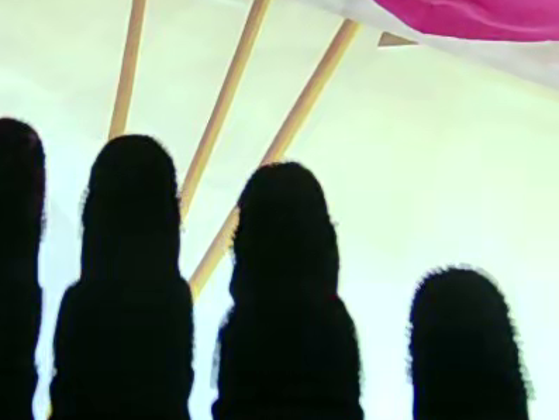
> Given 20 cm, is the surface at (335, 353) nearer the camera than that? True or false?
True.
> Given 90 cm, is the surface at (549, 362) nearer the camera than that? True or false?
True.
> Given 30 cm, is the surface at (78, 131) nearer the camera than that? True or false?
False.
